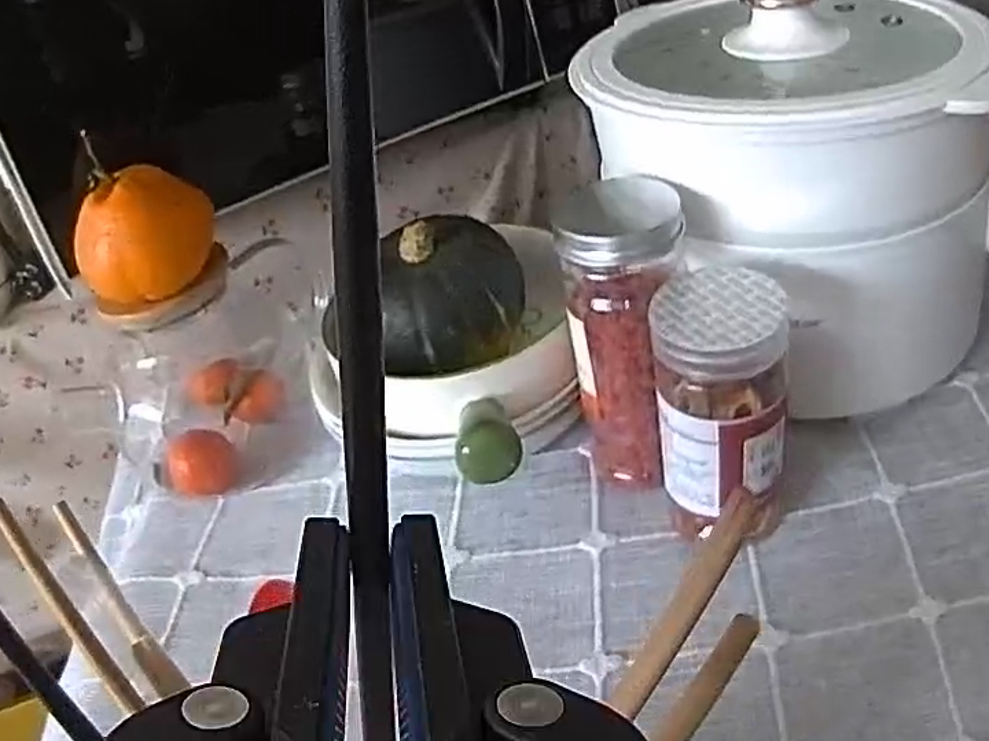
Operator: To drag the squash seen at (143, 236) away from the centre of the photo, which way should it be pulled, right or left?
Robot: left
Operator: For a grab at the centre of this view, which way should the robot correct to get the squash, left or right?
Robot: left
